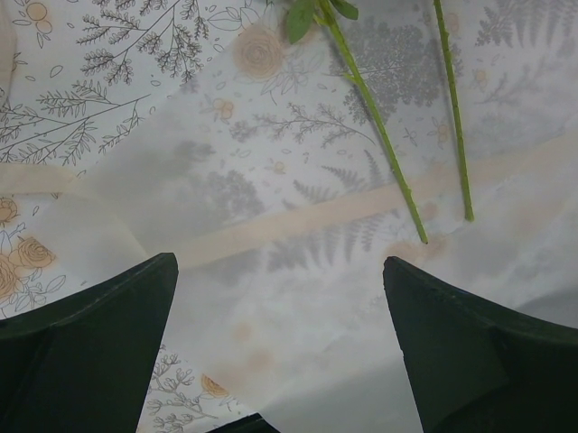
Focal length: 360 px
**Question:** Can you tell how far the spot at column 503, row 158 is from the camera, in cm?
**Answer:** 36.0 cm

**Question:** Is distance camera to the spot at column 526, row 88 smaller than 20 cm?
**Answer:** No

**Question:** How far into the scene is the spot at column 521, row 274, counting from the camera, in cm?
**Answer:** 40.5 cm

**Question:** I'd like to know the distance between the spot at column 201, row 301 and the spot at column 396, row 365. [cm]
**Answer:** 23.1 cm

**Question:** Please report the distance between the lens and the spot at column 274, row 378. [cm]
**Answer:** 36.3 cm

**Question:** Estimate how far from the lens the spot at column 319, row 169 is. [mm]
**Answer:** 319 mm

